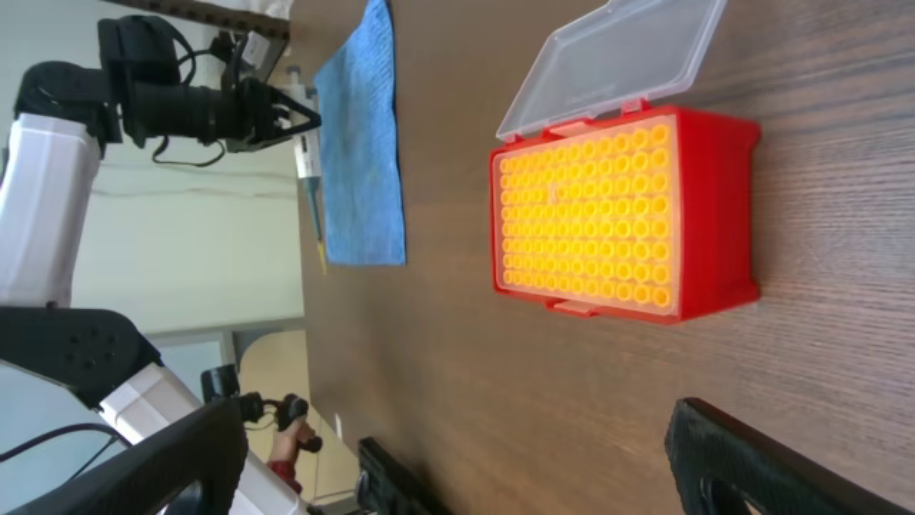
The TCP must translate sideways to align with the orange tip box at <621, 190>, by 6.9 cm to the right.
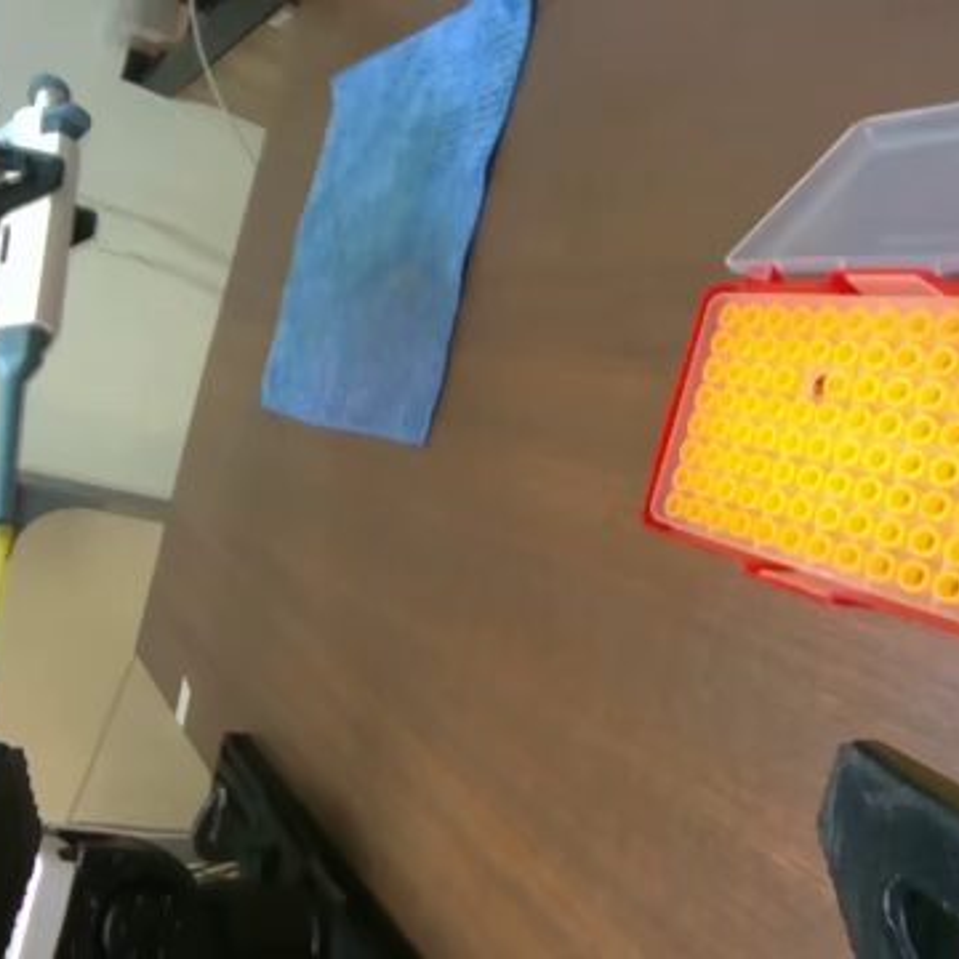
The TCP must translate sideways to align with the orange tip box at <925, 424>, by 12.5 cm to the right.
